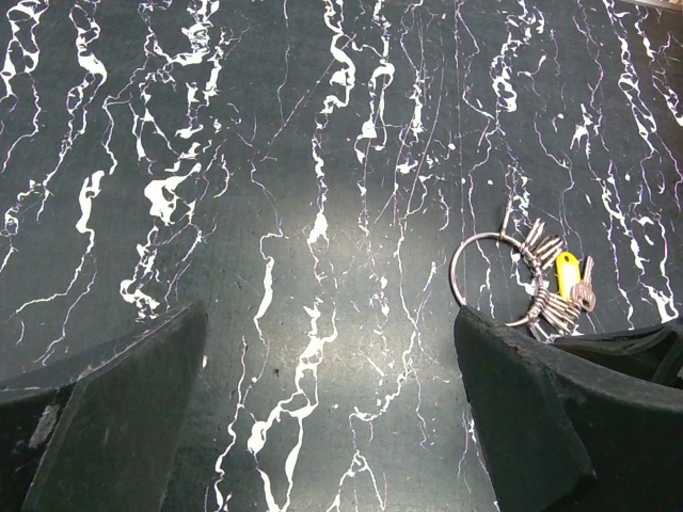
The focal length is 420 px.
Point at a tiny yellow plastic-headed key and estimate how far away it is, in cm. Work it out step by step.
Pixel: (568, 264)
Endpoints: (568, 252), (568, 298)
Apparent size = 298 − 252 = 46 px
Real size ≈ 4.2 cm
Depth = focal length × real size ÷ apparent size = 420 × 4.2 ÷ 46 = 38.3 cm
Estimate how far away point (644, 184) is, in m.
0.418
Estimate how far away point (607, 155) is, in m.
0.422
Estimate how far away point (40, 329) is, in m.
0.282
